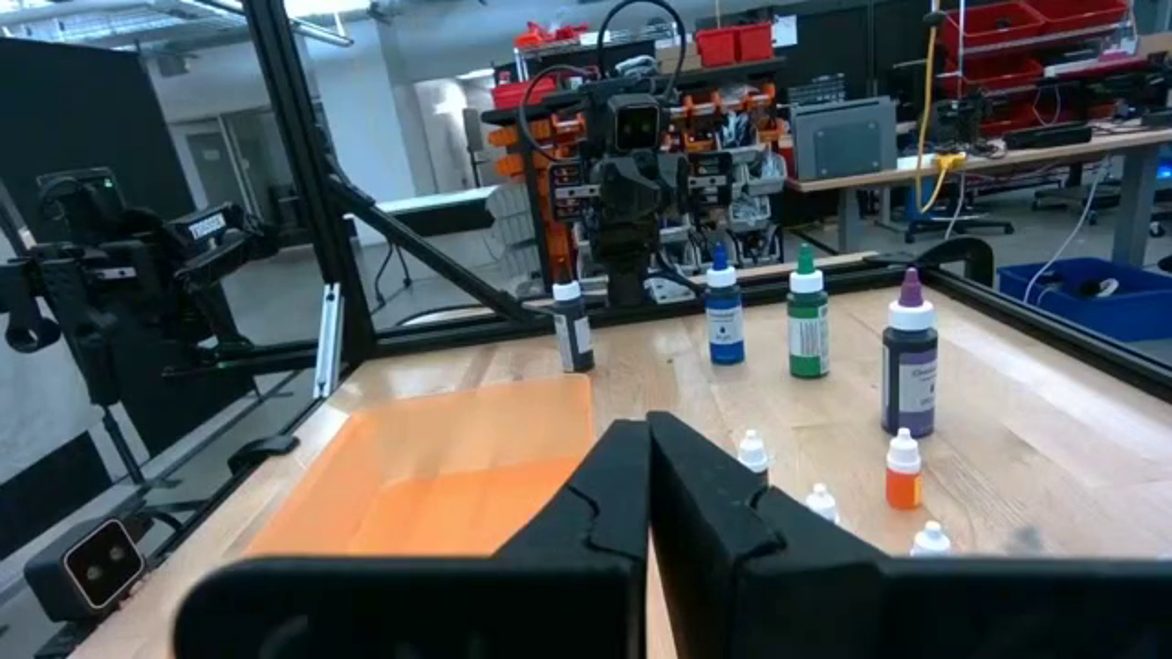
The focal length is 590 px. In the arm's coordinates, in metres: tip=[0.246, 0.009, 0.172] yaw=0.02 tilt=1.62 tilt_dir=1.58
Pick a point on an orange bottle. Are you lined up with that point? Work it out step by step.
Orange bottle: pixel (905, 465)
Going straight down, the gripper lands: below the picture
Error right in the picture ≈ 0.151 m
Error up in the picture ≈ 0.205 m
Picture right, in the arm's axes = (cos(yaw), sin(yaw)) = (cos(0.02), sin(0.02)) = (1.000, 0.020)
Picture up, in the arm's axes = (-sin(yaw), cos(yaw)) = (-0.020, 1.000)
Move = error right × picture right + error up × picture up = 0.151 × (1.000, 0.020) + 0.205 × (-0.020, 1.000) = (0.147, 0.208) m
Target = tip + move = (0.246, 0.009) + (0.147, 0.208) = (0.393, 0.217) m
Distance to move = √(0.147² + 0.208²) = 0.255 m
Lined up (within 0.02 m)? 0.255 ≥ 0.02, so no
